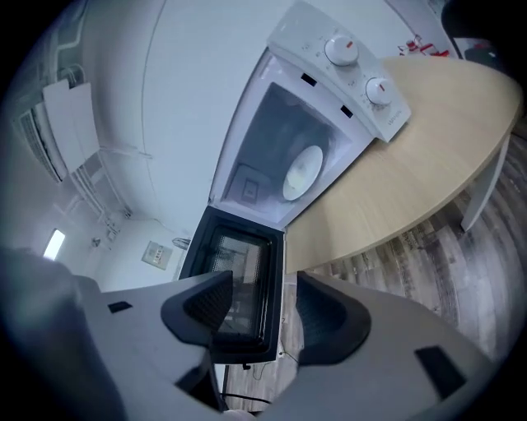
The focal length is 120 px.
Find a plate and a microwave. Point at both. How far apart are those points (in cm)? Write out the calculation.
Plate: pixel (302, 171), depth ≈ 28.7 cm
Microwave: pixel (329, 108), depth ≈ 15.1 cm
Gap across the image ≈ 6.9 cm
Depth gap = 28.7 - 15.1 = 13.6 cm
Distance = √(gap across the image² + depth gap²) = √(6.9² + 13.6²) = 15.3 cm
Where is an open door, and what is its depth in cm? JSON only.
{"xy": [240, 283], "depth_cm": 25.3}
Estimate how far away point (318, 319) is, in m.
0.060
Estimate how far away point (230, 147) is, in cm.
20.3
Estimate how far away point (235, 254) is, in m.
0.284
